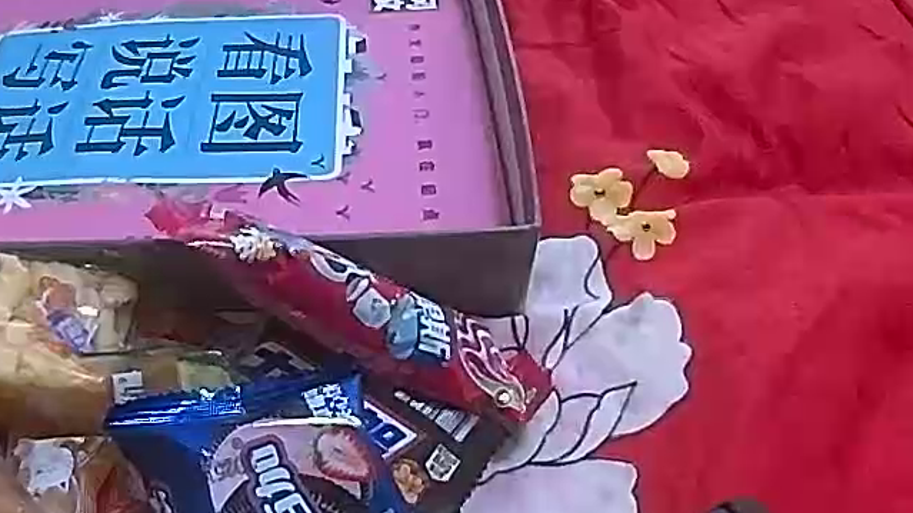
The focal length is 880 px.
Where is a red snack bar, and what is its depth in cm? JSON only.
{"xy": [413, 342], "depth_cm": 22.9}
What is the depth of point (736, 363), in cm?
24.0
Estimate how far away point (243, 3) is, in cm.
40.3
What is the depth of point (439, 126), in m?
0.330
